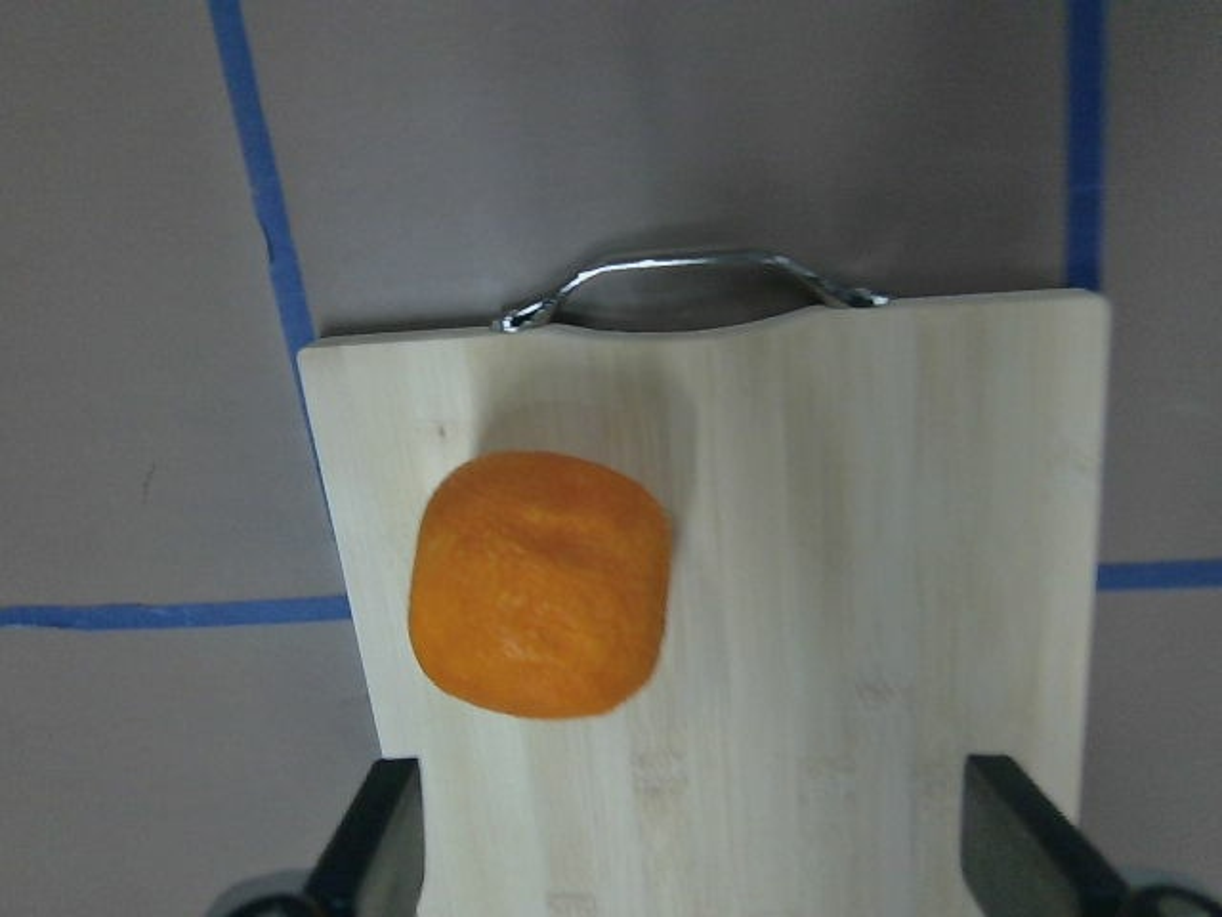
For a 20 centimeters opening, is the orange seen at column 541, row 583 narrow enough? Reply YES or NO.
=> YES
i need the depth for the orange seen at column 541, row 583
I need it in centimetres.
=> The orange seen at column 541, row 583 sits about 21.3 centimeters away.
